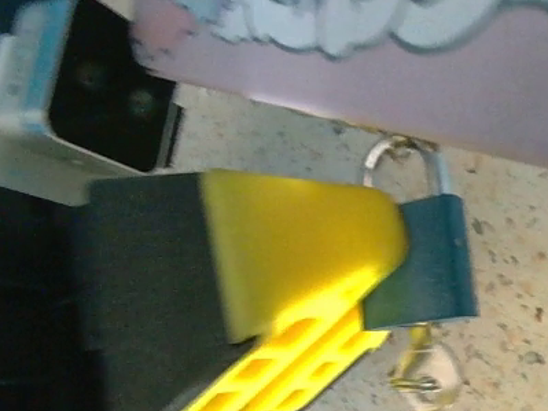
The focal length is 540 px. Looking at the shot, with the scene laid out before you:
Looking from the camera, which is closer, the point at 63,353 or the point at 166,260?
the point at 166,260

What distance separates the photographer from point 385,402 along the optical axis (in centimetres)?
17.8

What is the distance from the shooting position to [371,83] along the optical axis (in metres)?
0.08

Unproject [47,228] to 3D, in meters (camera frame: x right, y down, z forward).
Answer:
(-0.053, 0.006, 0.134)

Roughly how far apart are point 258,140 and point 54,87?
0.360 feet

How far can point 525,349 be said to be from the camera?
0.13 meters

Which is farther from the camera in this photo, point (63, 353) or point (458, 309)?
point (63, 353)

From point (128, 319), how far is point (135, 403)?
0.61 inches

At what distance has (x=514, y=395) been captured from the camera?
0.14 metres

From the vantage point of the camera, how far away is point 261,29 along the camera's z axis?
3.99 inches

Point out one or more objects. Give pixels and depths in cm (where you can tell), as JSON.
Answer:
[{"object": "small dark teal padlock", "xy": [434, 268], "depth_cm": 10.3}, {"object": "key", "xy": [427, 371]}]

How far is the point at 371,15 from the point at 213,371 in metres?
0.06

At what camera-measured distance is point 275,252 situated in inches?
3.81

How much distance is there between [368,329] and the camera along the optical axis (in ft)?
0.37

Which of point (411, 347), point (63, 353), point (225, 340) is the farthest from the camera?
point (411, 347)

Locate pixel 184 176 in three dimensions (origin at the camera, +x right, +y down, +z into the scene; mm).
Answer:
(-16, -5, 104)

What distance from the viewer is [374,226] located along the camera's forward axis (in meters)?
0.11

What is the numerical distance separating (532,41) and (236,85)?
6.6 cm
